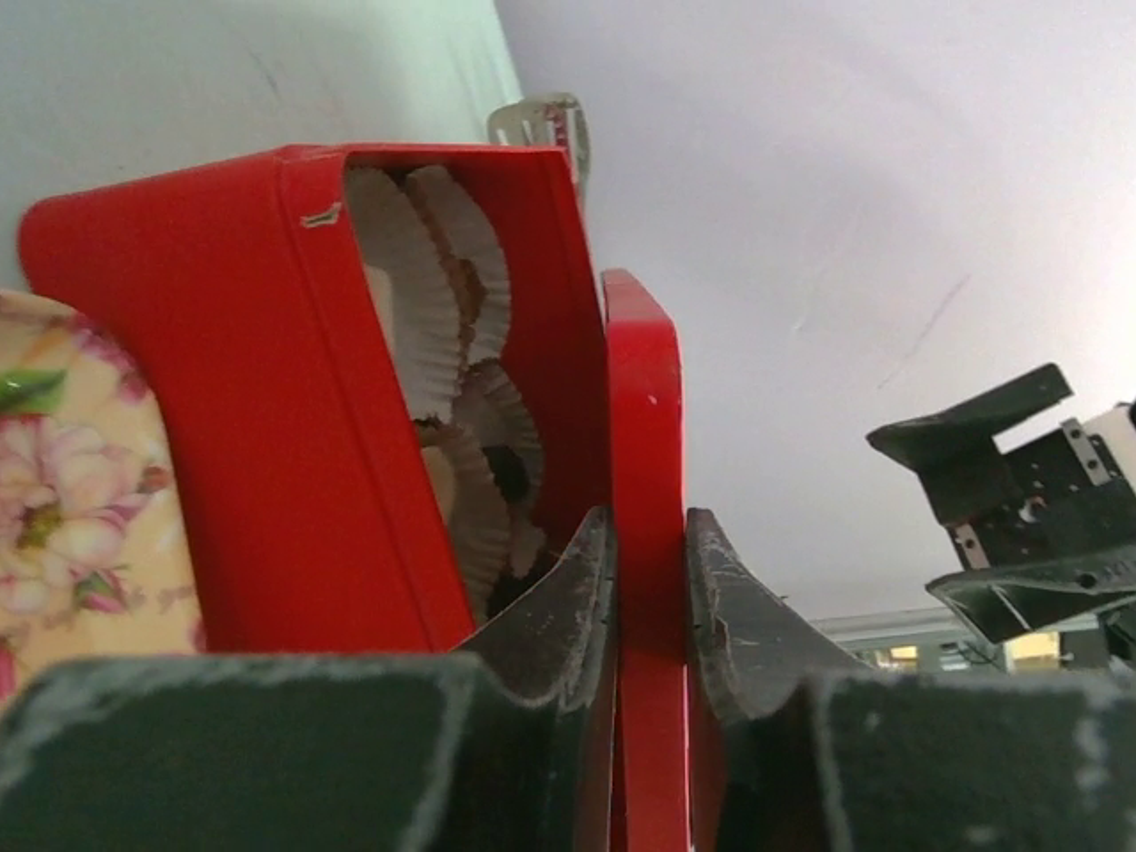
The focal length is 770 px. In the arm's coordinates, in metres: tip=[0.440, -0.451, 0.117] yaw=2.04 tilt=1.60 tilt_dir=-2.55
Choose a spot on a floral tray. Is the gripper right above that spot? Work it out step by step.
Floral tray: at (50, 581)
Spot straight below the gripper: (370, 562)
Offset right in the image ≈ -0.028 m
Offset up in the image ≈ -0.017 m
Image right, in the arm's axes = (cos(yaw), sin(yaw)) = (cos(2.04), sin(2.04)) = (-0.452, 0.892)
Image up, in the arm's axes = (-sin(yaw), cos(yaw)) = (-0.892, -0.452)
Move = offset right · image right + offset up · image up = -0.028 · (-0.452, 0.892) + (-0.017) · (-0.892, -0.452) = (0.028, -0.017) m
New position = tip + move = (0.440, -0.451) + (0.028, -0.017) = (0.468, -0.468) m
Distance to move = √(0.028² + (-0.017)²) = 0.033 m
Lined up (within 0.02 m)? 0.033 ≥ 0.02, so no
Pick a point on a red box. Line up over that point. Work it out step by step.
Red box: at (203, 256)
Spot straight below the gripper: (370, 562)
Offset right in the image ≈ -0.061 m
Offset up in the image ≈ 0.026 m
Image right, in the arm's axes = (cos(yaw), sin(yaw)) = (cos(2.04), sin(2.04)) = (-0.452, 0.892)
Image up, in the arm's axes = (-sin(yaw), cos(yaw)) = (-0.892, -0.452)
Move = offset right · image right + offset up · image up = -0.061 · (-0.452, 0.892) + 0.026 · (-0.892, -0.452) = (0.004, -0.066) m
New position = tip + move = (0.440, -0.451) + (0.004, -0.066) = (0.444, -0.517) m
Distance to move = √(0.004² + (-0.066)²) = 0.066 m
Lined up before moving (within 0.02 m)? 0.066 ≥ 0.02, so no
